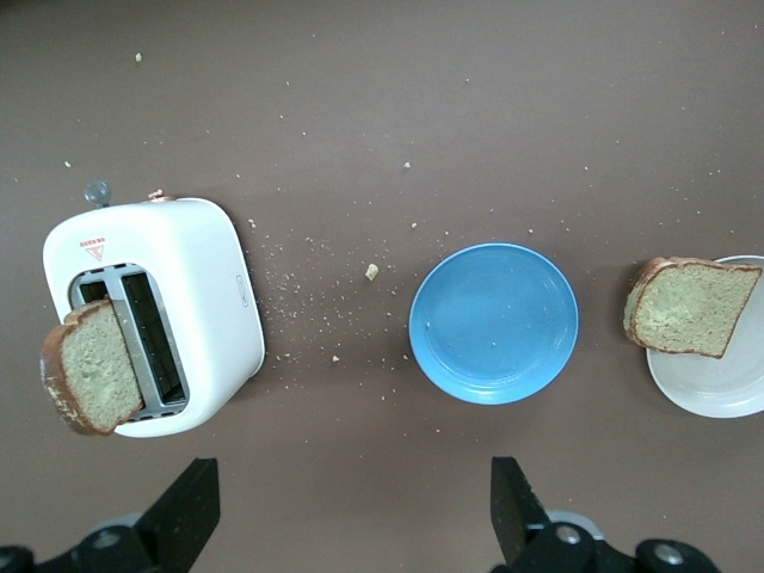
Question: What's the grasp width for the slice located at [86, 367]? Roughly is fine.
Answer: about 77 millimeters

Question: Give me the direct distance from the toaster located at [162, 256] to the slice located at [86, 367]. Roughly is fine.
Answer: about 111 millimeters

